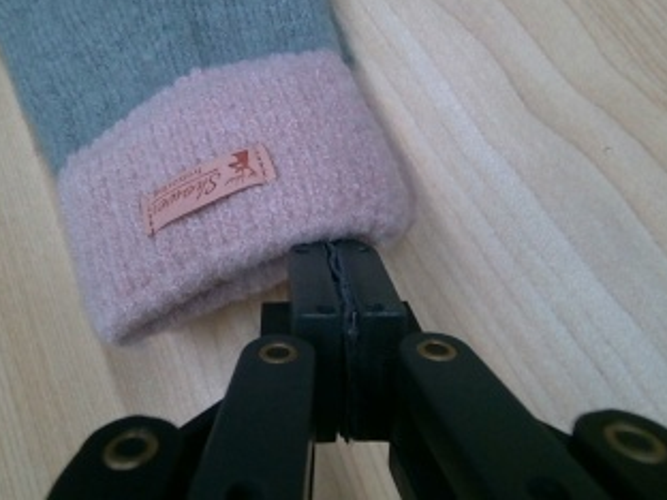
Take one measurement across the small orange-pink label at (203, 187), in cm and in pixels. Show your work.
Real size ≈ 3.5 cm
Endpoints: (143, 215), (268, 158)
Apparent size = sqrt((268 - 143)^2 + (215 - 158)^2) = 137 px
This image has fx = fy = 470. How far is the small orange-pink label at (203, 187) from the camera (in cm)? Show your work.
Distance = focal length * real size / apparent size = 470 * 3.5 / 137 = 12.0 cm
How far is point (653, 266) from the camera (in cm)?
12.2
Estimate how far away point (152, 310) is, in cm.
11.4
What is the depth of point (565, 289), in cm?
12.4
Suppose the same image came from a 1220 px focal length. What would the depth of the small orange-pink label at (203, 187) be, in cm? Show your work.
Distance = focal length * real size / apparent size = 1220 * 3.5 / 137 = 31.2 cm
